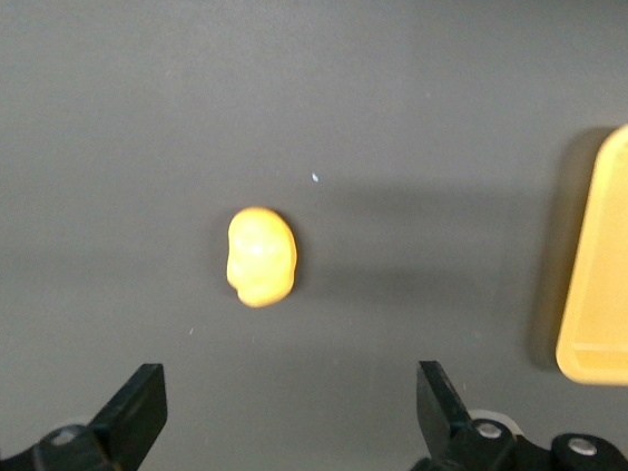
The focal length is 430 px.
Along its longest axis, the potato measures 9.4 centimetres.
Width-wise, the potato comes in at 6.5 centimetres.
In camera coordinates, the potato has a depth of 38.9 centimetres.
